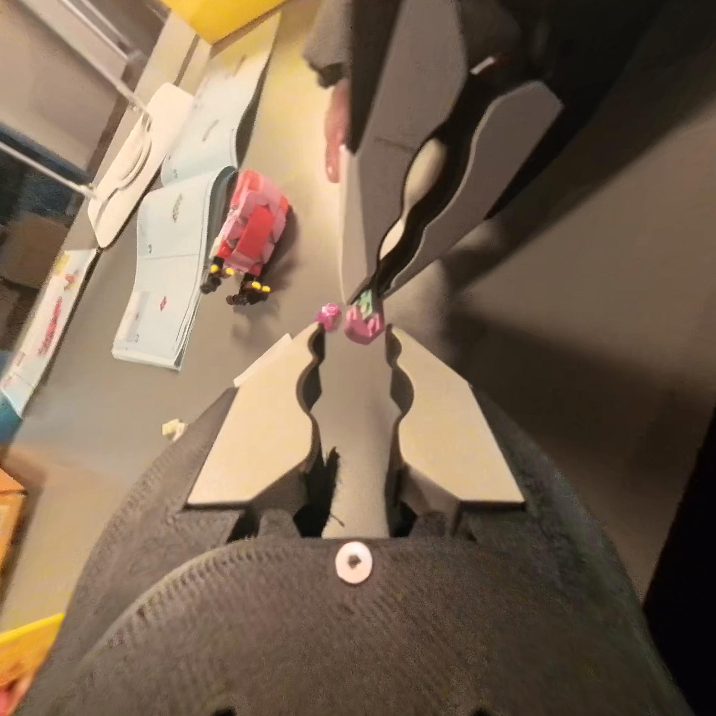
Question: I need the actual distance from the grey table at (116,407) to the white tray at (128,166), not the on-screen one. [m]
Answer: 0.328 metres.

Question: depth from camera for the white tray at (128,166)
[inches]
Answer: 15.7 inches.

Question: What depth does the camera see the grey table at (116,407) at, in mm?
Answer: 289 millimetres.

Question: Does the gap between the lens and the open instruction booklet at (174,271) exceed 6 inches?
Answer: Yep.

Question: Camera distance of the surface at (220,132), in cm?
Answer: 29.6 centimetres.

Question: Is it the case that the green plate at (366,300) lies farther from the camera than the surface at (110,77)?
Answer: Nope.

